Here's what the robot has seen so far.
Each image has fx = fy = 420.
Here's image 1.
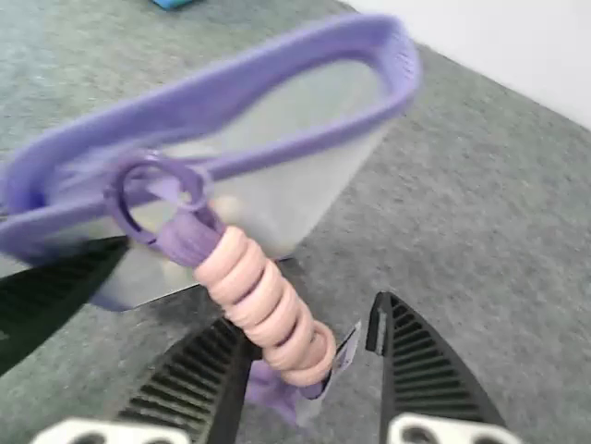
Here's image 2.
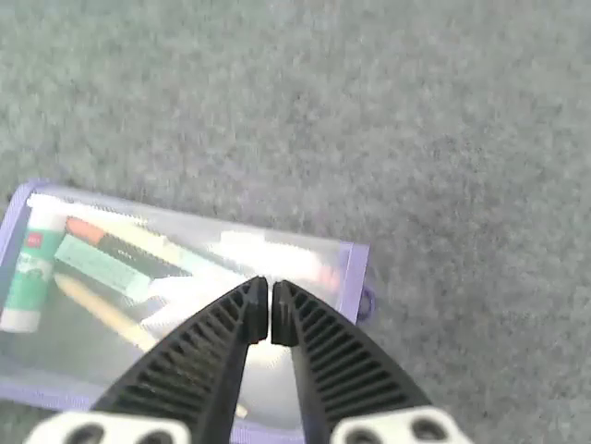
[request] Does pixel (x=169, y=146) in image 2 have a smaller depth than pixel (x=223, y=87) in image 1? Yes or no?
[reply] no
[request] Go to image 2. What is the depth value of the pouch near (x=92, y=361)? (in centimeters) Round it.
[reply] 25 cm
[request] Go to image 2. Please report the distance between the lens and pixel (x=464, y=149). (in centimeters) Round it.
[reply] 32 cm
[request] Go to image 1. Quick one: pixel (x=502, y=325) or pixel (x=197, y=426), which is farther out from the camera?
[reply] pixel (x=502, y=325)
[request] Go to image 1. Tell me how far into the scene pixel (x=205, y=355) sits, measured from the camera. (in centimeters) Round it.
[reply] 9 cm
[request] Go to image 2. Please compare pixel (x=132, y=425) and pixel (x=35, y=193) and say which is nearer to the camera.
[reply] pixel (x=132, y=425)
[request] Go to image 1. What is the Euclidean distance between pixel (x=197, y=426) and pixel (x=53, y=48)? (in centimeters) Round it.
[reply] 43 cm
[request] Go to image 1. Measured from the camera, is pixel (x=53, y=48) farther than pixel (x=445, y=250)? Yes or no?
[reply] yes
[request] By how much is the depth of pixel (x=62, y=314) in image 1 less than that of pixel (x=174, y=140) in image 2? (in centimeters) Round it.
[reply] 18 cm
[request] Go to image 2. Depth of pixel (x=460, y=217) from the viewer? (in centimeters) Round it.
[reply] 30 cm
